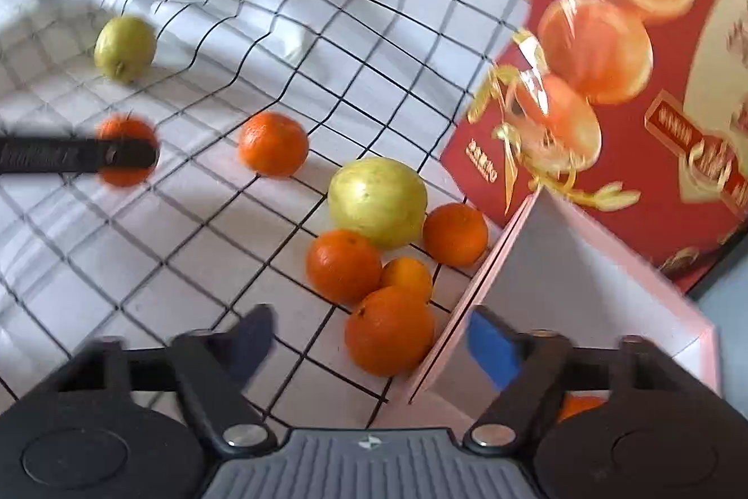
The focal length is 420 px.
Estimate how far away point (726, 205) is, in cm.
22.2
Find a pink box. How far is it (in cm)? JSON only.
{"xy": [578, 284], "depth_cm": 29.4}
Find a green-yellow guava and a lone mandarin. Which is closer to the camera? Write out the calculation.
Green-yellow guava: pixel (378, 201), depth ~ 24.2 cm
Lone mandarin: pixel (273, 143), depth ~ 27.0 cm
Comparison: 24.2 < 27.0
Closer to the camera: green-yellow guava
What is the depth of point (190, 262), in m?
0.227
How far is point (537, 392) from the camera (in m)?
0.067
